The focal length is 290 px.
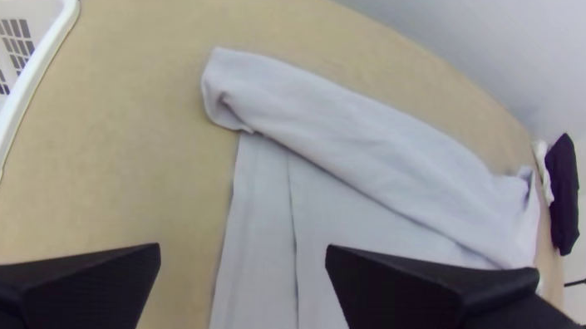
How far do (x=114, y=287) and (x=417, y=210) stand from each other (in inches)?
11.94

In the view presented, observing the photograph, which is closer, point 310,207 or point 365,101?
point 310,207

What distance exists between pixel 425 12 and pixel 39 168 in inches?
26.61

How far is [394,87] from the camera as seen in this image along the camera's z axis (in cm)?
35.9

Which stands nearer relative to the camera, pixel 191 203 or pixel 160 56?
pixel 191 203

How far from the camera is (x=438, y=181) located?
0.33m

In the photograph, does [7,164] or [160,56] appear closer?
[7,164]

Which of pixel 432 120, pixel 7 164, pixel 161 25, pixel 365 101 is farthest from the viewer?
pixel 432 120

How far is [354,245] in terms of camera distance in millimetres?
252

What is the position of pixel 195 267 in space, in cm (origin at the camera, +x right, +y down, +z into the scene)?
(-7.0, 7.7, 19.3)

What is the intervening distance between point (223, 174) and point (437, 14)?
0.56 metres

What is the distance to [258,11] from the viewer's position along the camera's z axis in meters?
0.32

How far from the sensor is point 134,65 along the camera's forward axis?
0.23 meters

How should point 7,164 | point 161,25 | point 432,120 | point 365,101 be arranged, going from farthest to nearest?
1. point 432,120
2. point 365,101
3. point 161,25
4. point 7,164

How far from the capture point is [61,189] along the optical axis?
0.552 ft

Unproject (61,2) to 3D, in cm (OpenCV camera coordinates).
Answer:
(-25.1, -19.5, 20.8)

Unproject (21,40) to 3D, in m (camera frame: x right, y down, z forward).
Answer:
(-0.374, -0.192, 0.240)

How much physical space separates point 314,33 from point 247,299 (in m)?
0.31

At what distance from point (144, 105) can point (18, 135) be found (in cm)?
12.4

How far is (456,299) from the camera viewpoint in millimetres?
48

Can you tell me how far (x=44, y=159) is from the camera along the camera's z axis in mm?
168

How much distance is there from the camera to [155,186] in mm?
201

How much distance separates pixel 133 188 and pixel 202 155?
0.06 m
